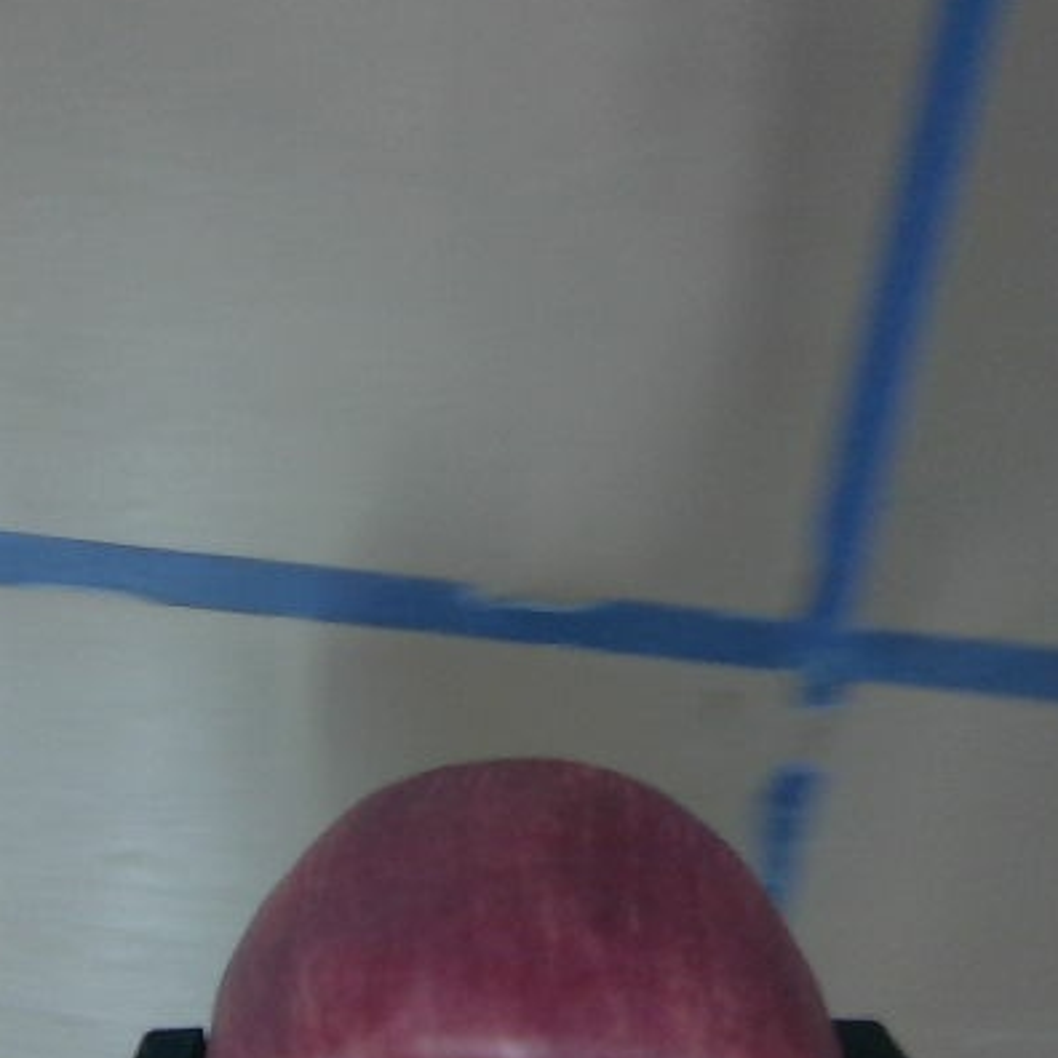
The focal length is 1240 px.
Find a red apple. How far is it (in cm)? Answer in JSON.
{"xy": [524, 1024], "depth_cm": 12.1}
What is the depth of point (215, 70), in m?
0.20
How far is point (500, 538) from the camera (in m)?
0.22
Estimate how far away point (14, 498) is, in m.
0.22
